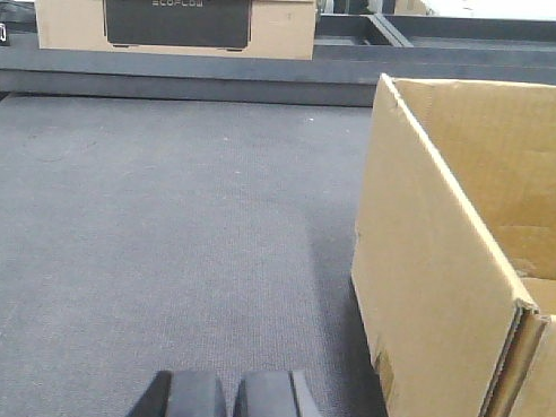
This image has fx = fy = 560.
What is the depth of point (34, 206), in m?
0.665
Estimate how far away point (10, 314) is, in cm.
49.3
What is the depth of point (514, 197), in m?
0.514
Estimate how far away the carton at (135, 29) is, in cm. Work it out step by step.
Real size ≈ 46.9 cm
Edges: (38, 29), (314, 29)
Apparent size = 314 - 38 = 276 px
Distance from the camera = focal length × real size / apparent size = 560 × 46.9 / 276 = 95.2 cm
